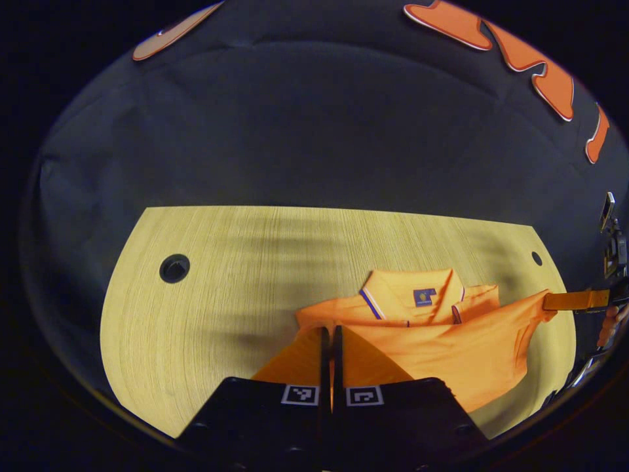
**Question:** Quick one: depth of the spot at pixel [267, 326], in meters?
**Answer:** around 0.24 m

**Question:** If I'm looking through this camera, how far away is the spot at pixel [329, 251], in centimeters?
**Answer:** around 33 cm

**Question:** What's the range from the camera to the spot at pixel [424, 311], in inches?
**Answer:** around 10 in

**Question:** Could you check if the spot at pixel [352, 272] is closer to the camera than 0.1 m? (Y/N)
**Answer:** N

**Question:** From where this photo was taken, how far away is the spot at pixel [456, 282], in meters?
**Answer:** around 0.28 m

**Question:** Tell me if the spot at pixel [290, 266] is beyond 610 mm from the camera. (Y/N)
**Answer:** N

